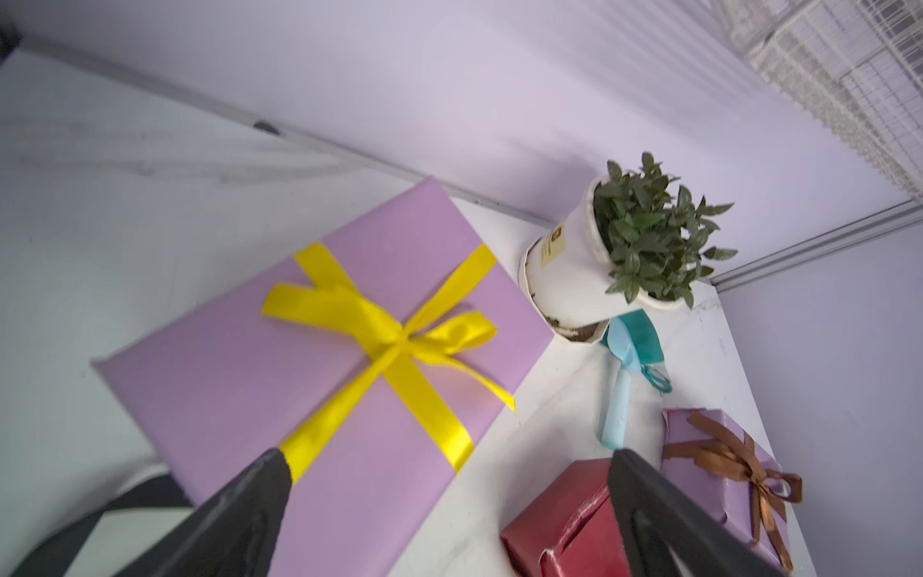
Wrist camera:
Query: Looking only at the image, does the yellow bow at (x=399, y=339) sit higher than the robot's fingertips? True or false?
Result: True.
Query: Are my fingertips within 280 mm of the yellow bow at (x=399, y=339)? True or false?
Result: true
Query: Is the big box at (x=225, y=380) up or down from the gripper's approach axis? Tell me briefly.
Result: Shift down.
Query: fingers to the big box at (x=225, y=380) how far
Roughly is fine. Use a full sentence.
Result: From the end effector fingertips to the big box at (x=225, y=380) it is 134 mm.
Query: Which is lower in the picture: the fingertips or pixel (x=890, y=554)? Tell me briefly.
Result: In the picture, pixel (x=890, y=554) appears lower than the fingertips.
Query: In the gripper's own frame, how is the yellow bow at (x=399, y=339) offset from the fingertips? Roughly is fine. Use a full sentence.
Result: The gripper should go 35 mm to the left, 33 mm down and 105 mm forward.
